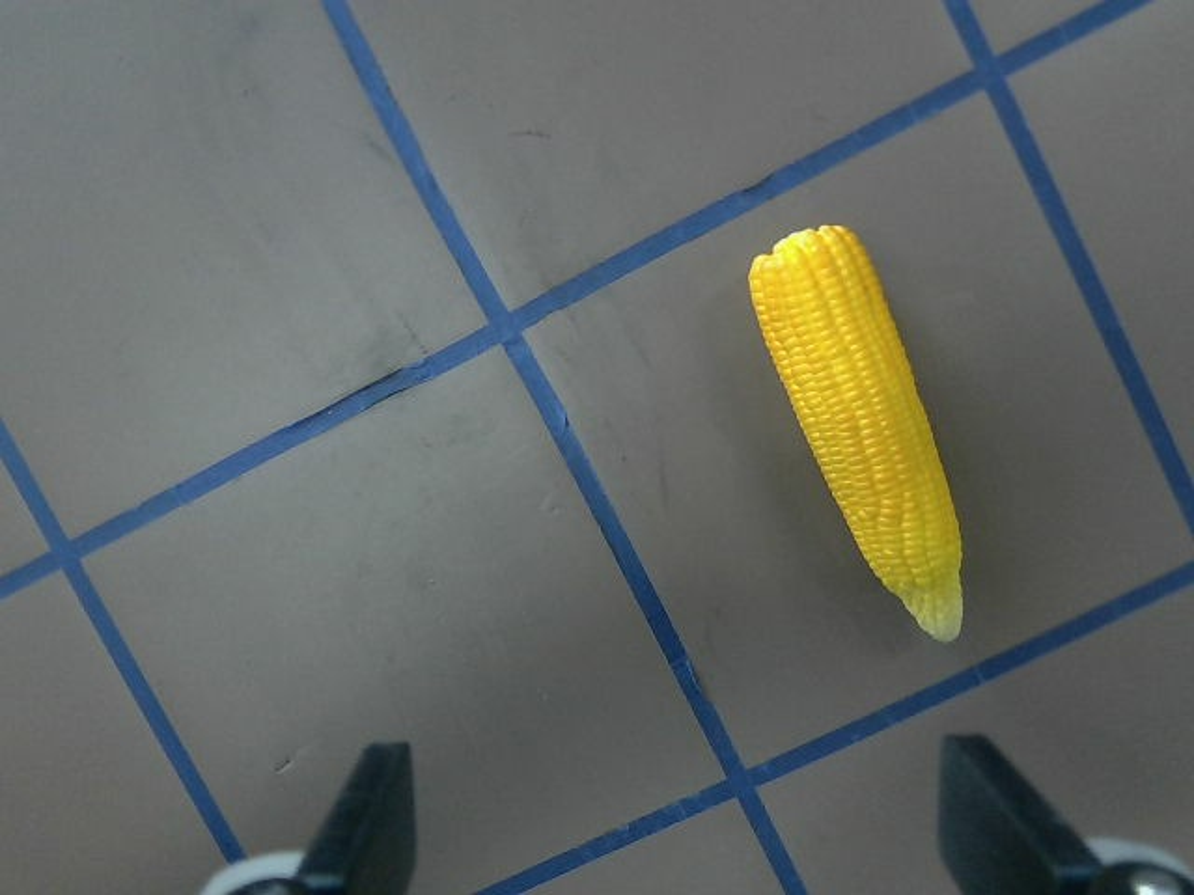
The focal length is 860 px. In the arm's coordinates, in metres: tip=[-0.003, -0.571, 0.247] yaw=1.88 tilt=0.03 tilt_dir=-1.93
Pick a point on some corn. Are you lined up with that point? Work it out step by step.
Corn: pixel (827, 325)
Where the gripper would land: (640, 528)
Gap right in the image ≈ 0.074 m
Gap up in the image ≈ 0.091 m
Image right, in the arm's axes = (cos(yaw), sin(yaw)) = (cos(1.88), sin(1.88)) = (-0.304, 0.953)
Image up, in the arm's axes = (-sin(yaw), cos(yaw)) = (-0.953, -0.304)
Move = gap right * image right + gap up * image up = 0.074 * (-0.304, 0.953) + 0.091 * (-0.953, -0.304) = (-0.109, 0.043) m
New position = tip + move = (-0.003, -0.571) + (-0.109, 0.043) = (-0.112, -0.528) m
Length of the move = sqrt((-0.109)^2 + 0.043^2) = 0.117 m
Lined up (within 0.02 m)? 0.117 >= 0.02, so no
